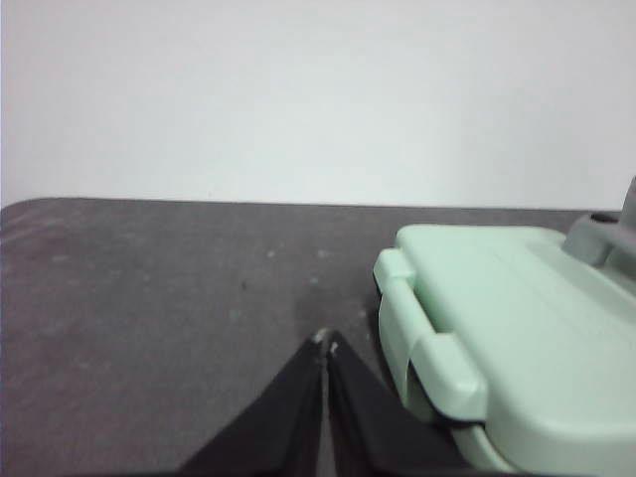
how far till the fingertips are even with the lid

roughly 12.6 cm

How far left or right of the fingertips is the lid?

11.1 cm right

